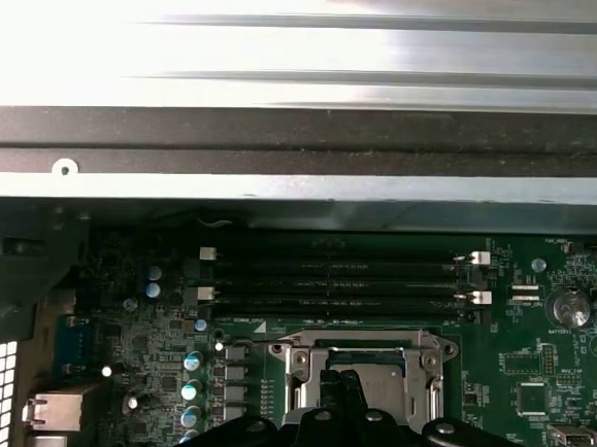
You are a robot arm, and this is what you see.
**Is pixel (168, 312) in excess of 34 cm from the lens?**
No.

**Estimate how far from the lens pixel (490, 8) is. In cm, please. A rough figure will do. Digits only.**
26

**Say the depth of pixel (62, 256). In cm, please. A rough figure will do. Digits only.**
18

